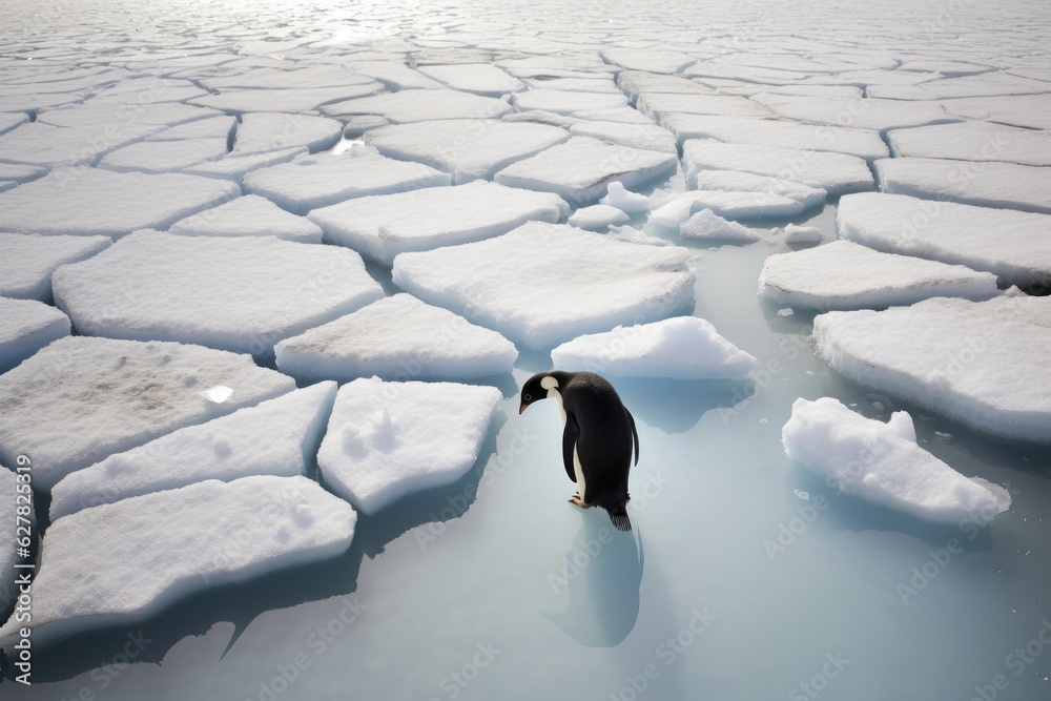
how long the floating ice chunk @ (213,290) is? 1.56 metres.
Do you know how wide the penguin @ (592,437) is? 0.26 metres.
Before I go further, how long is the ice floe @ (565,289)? 1.46 metres.
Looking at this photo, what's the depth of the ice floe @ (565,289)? 4.42 metres.
